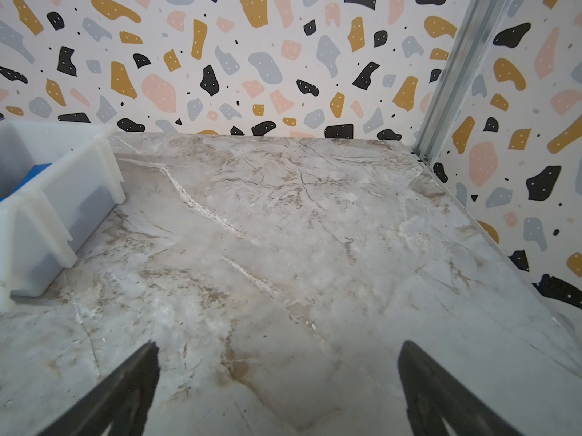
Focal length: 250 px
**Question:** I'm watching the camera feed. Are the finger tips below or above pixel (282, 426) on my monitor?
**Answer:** In the 2D image, the finger tips are above pixel (282, 426).

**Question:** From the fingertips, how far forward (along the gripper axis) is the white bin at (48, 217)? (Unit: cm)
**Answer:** Estimated 10.8 cm.

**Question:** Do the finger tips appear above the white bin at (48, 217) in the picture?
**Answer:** No.

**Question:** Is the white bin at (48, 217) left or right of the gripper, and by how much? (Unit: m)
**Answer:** Roughly 0.176 m to the left for the white bin at (48, 217).

